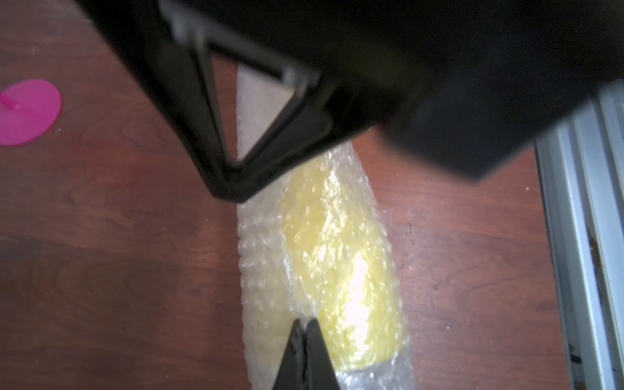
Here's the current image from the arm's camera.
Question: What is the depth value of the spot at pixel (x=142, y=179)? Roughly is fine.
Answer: Roughly 20 cm from the viewpoint.

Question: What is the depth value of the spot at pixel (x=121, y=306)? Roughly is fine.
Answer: Roughly 17 cm from the viewpoint.

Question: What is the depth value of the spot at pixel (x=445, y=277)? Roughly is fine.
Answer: Roughly 17 cm from the viewpoint.

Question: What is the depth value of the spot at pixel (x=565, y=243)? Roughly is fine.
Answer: Roughly 19 cm from the viewpoint.

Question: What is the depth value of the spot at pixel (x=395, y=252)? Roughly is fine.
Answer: Roughly 18 cm from the viewpoint.

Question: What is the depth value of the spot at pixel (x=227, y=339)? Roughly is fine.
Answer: Roughly 16 cm from the viewpoint.

